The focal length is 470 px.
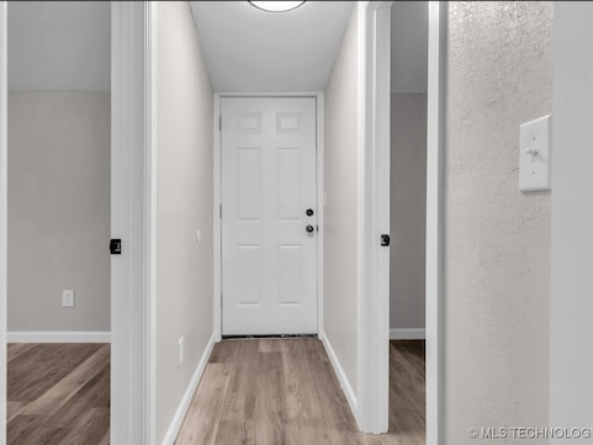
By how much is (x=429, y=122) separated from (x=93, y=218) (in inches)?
125

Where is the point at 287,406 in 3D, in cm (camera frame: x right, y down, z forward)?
(-5, 98, 252)

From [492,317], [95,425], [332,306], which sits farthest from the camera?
[332,306]

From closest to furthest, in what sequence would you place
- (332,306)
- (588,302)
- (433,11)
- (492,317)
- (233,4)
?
(588,302) < (492,317) < (433,11) < (233,4) < (332,306)

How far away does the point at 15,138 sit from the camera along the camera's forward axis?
3619 millimetres

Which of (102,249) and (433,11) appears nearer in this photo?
(433,11)

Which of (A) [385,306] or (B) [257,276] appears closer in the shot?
(A) [385,306]

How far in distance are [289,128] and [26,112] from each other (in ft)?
6.99

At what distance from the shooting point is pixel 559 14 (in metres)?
0.74

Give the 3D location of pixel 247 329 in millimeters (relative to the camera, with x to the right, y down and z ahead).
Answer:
(-423, 914, 3992)

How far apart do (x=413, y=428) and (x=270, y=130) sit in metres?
2.57

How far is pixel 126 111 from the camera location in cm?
163

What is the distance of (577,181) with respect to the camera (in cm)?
73

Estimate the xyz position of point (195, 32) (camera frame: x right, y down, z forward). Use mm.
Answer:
(-647, -1212, 2968)

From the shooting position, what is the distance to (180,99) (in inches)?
92.6

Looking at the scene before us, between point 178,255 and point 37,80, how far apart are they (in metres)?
2.31

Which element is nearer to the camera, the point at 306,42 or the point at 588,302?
the point at 588,302

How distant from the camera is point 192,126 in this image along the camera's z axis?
280cm

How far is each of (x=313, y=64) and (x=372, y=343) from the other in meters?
2.20

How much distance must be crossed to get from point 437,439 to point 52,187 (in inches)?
137

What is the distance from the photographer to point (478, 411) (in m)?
0.99

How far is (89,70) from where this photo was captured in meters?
3.49

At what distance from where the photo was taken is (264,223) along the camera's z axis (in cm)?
399
